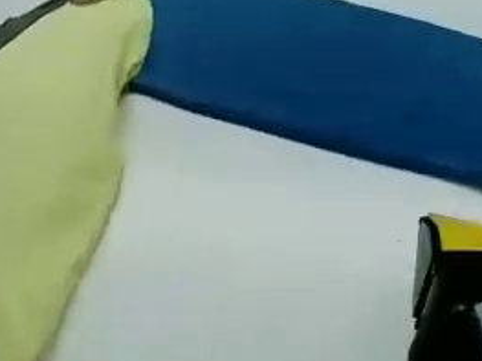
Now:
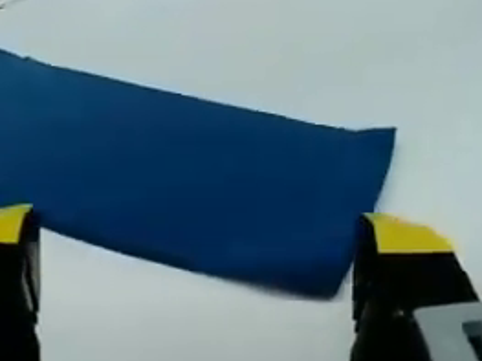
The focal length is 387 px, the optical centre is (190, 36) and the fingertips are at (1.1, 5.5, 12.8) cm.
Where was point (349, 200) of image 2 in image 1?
out of view
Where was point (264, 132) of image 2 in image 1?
out of view
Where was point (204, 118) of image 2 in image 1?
[429, 39]
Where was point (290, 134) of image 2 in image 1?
out of view
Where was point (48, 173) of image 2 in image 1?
[271, 82]
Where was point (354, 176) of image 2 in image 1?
out of view
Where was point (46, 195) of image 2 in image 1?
[270, 103]
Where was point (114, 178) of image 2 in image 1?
[348, 88]
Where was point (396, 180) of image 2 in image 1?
out of view
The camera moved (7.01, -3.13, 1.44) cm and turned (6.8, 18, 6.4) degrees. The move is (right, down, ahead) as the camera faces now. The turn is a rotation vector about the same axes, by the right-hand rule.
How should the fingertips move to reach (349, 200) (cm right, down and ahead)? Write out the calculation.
In image 1: out of view, so can't triangulate
Estimated depth ≈ 14.8 cm
Right of the camera ≈ 6.9 cm
Down from the camera ≈ 7.2 cm
Offset = (right, down, depth) - fingertips = (6.9, 7.2, 14.8) - (1.1, 5.5, 12.8) = (5.8, 1.7, 2.0) cm
Is that point where the fingertips would close? no
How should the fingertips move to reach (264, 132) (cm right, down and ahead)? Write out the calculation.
In image 1: out of view, so can't triangulate
Estimated depth ≈ 19.8 cm
Right of the camera ≈ 3.9 cm
Down from the camera ≈ 5.1 cm
Offset = (right, down, depth) - fingertips = (3.9, 5.1, 19.8) - (1.1, 5.5, 12.8) = (2.8, -0.4, 7.0) cm
Is that point where the fingertips would close? no
